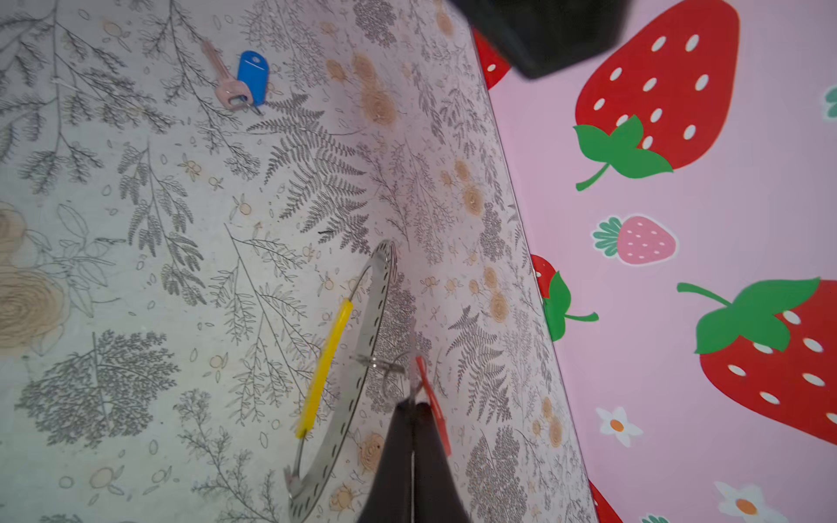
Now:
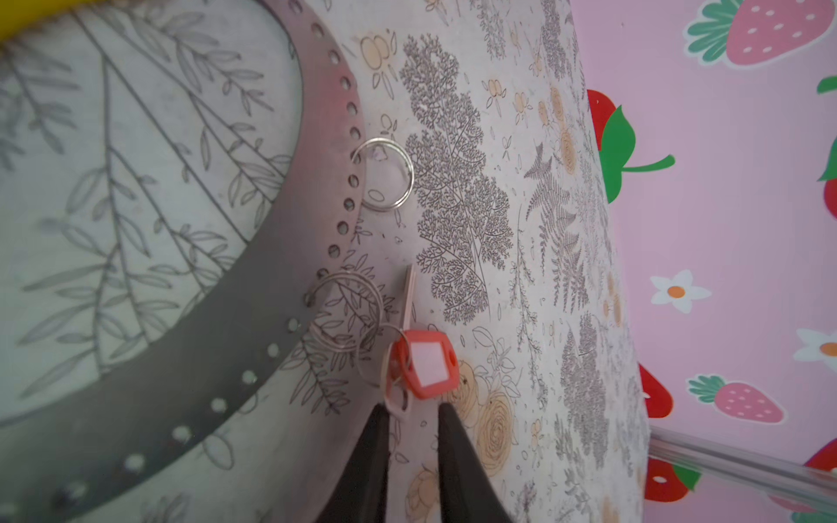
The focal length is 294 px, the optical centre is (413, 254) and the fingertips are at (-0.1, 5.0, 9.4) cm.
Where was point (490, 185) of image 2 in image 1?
[417, 336]
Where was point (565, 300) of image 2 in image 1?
[480, 413]
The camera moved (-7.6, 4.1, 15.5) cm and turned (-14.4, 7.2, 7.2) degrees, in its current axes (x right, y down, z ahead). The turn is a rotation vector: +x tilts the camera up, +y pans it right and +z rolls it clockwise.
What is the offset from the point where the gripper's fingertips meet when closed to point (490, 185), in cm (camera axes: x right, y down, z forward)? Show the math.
Same point in image 1: (417, 336)
Lens distortion: small
Corrected for the turn = (417, 336) rotated by (14.4, -7.2, -7.2) degrees = (386, 262)
Shift in x = 386 - 490 = -104 px
Pixels from centre = 386 - 413 = -27 px
Depth = (focal length × move right - pixels from centre × move ahead) / shift = (294 × (-7.6) - (-27) × 15.5) / (-104) = (-2234.4 - (-418.5)) / (-104) = -1815.9 / (-104) = 17.5 cm
Right of the camera ≈ 4.5 cm
Down from the camera ≈ -3.9 cm
Offset = (right, down, depth) - fingertips = (4.5, -3.9, 17.5) - (-0.1, 5.0, 9.4) = (4.6, -8.9, 8.1) cm
If I closed now, would that point be between the fingertips? no
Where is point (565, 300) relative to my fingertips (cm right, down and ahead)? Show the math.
Same point in image 1: (480, 413)
Lens distortion: small
Corrected for the turn = (480, 413) rotated by (14.4, -7.2, -7.2) degrees = (451, 319)
Shift in x = 451 - 565 = -114 px
Pixels from centre = 451 - 413 = 38 px
Depth = (focal length × move right - pixels from centre × move ahead) / shift = (294 × (-7.6) - 38 × 15.5) / (-114) = (-2234.4 - 589) / (-114) = -2823.4 / (-114) = 24.8 cm
Right of the camera ≈ 12.9 cm
Down from the camera ≈ 3.6 cm
Offset = (right, down, depth) - fingertips = (12.9, 3.6, 24.8) - (-0.1, 5.0, 9.4) = (13.0, -1.4, 15.4) cm
If I closed now, would that point be between the fingertips? no
